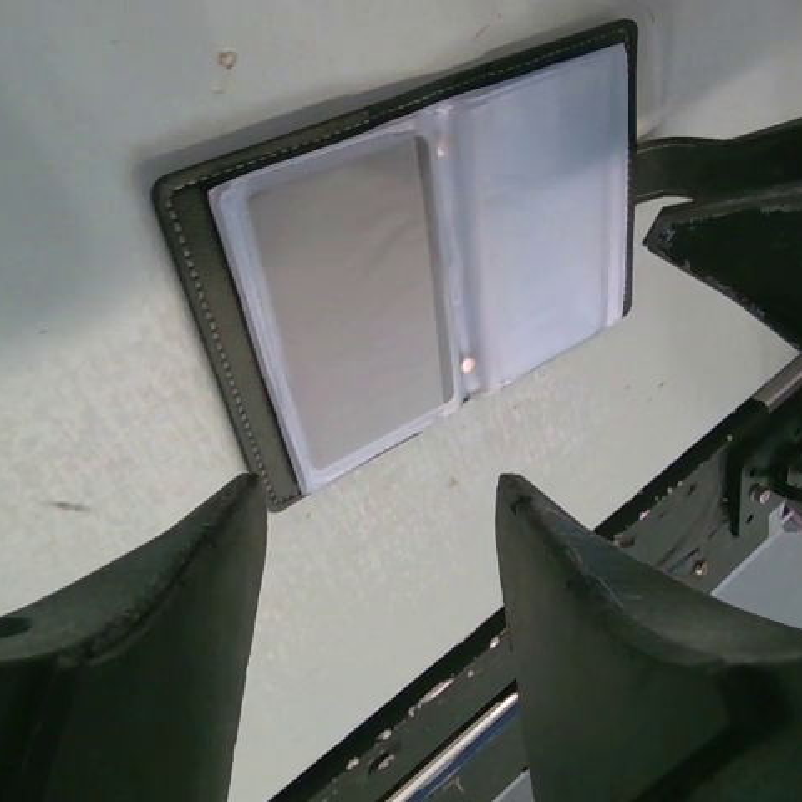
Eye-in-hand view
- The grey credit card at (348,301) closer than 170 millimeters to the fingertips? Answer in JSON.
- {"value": true}
